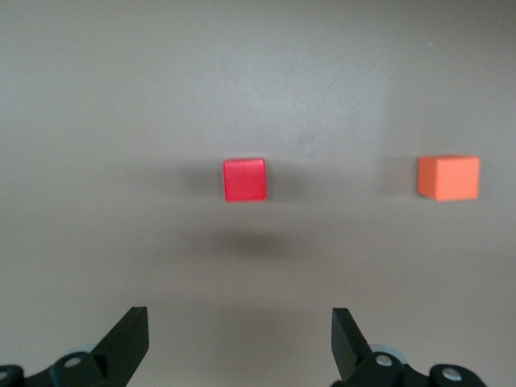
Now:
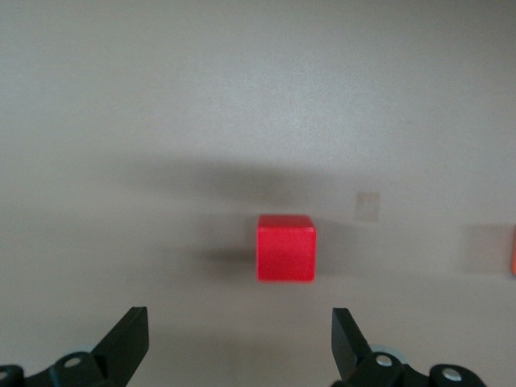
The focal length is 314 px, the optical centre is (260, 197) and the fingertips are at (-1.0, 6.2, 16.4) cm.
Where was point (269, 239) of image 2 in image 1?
[231, 170]
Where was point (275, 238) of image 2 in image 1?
[235, 170]
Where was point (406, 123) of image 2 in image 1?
[330, 84]
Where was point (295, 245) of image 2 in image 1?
[250, 174]
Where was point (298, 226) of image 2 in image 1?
[252, 160]
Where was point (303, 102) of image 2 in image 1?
[253, 73]
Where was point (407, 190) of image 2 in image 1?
[335, 134]
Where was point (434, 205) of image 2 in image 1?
[356, 144]
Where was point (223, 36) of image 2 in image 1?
[192, 27]
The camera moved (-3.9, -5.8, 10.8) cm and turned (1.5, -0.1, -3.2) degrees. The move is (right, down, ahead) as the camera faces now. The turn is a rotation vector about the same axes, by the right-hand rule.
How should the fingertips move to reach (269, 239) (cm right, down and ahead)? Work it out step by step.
Match in image 1: (231, 170)
Lens distortion: small
Without the rotation = (231, 170) rotated by (-1.5, 0.1, 3.2) degrees = (233, 177)
Disparity in y = 177 - 239 = -62 px
Pixels from centre = 177 - 197 = -20 px
Depth = (focal length * move down - pixels from centre * move ahead) / disparity = (314 * (-5.8) - (-20) * 10.8) / (-62) = (-1821.2 - (-216)) / (-62) = -1605.2 / (-62) = 25.9 cm
Right of the camera = (x - centre x) * depth / focal length = (269 - 260) * 25.9 / 314 = 0.7 cm
Down from the camera = (y - centre y) * depth / focal length = (239 - 197) * 25.9 / 314 = 3.5 cm
From the fingertips = (right, down, depth) - fingertips = (0.7, 3.5, 25.9) - (-1.0, 6.2, 16.4) = (1.7, -2.7, 9.5) cm
If I closed now, would that point be between the fingertips? no
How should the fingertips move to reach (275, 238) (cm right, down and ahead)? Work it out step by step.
Match in image 1: (235, 170)
Lens distortion: small
Without the rotation = (235, 170) rotated by (-1.5, 0.1, 3.2) degrees = (237, 177)
Disparity in y = 177 - 238 = -61 px
Pixels from centre = 177 - 197 = -20 px
Depth = (focal length * move down - pixels from centre * move ahead) / disparity = (314 * (-5.8) - (-20) * 10.8) / (-61) = (-1821.2 - (-216)) / (-61) = -1605.2 / (-61) = 26.3 cm
Right of the camera = (x - centre x) * depth / focal length = (275 - 260) * 26.3 / 314 = 1.3 cm
Down from the camera = (y - centre y) * depth / focal length = (238 - 197) * 26.3 / 314 = 3.4 cm
From the fingertips = (right, down, depth) - fingertips = (1.3, 3.4, 26.3) - (-1.0, 6.2, 16.4) = (2.3, -2.8, 9.9) cm
If I closed now, would that point be between the fingertips? no
